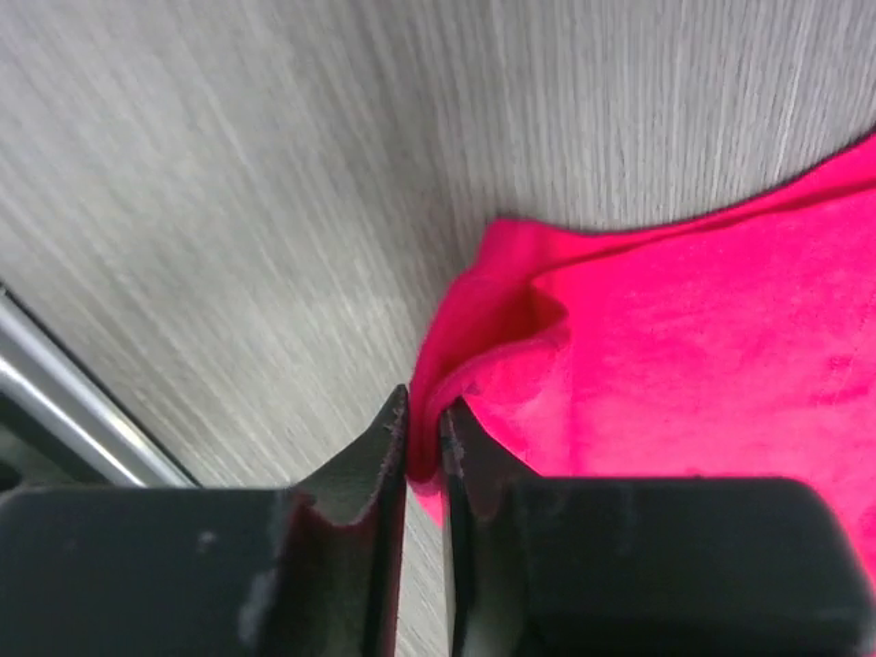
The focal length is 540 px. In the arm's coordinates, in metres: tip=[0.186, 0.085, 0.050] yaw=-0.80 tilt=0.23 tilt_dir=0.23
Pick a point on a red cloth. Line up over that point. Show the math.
Red cloth: pixel (704, 345)
Going straight down, the gripper lands at: (427, 397)
Gap right in the picture ≈ 0.109 m
Gap up in the picture ≈ -0.022 m, ignoring height (the point only appears above the landing spot because of the viewpoint)
Picture right, in the arm's axes = (cos(yaw), sin(yaw)) = (cos(-0.80), sin(-0.80)) = (0.697, -0.717)
Picture up, in the arm's axes = (-sin(yaw), cos(yaw)) = (0.717, 0.697)
Move = gap right × picture right + gap up × picture up = 0.109 × (0.697, -0.717) + (-0.022) × (0.717, 0.697) = (0.060, -0.093) m
Goal = tip + move = (0.186, 0.085) + (0.060, -0.093) = (0.246, -0.008) m
Distance to move = √(0.060² + (-0.093)²) = 0.111 m
Lined up before moving (within 0.02 m)? 0.111 ≥ 0.02, so no
